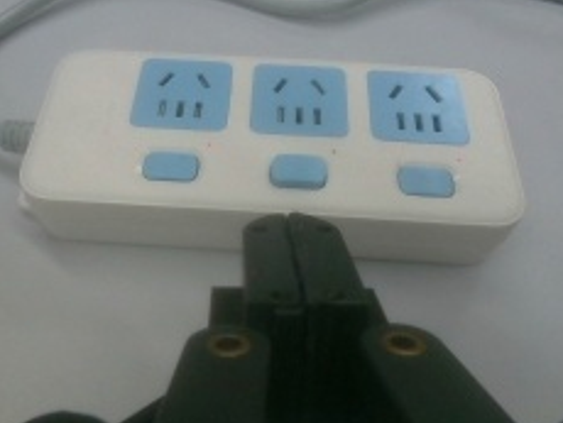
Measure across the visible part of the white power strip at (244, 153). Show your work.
Physical span ~ 16.3 cm
Edges: (32, 140), (514, 170)
Span in the image = sqrt((514 - 32)**2 + (170 - 140)**2) = 483 px
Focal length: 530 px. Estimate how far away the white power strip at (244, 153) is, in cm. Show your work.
Distance from the camera = focal length * physical span / span in the image = 530 * 16.3 / 483 = 17.9 cm
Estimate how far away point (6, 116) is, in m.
0.227
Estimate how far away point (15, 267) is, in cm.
19.0
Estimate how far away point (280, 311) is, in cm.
8.1
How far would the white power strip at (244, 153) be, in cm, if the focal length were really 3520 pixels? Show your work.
Distance from the camera = focal length * physical span / span in the image = 3520 * 16.3 / 483 = 118.8 cm
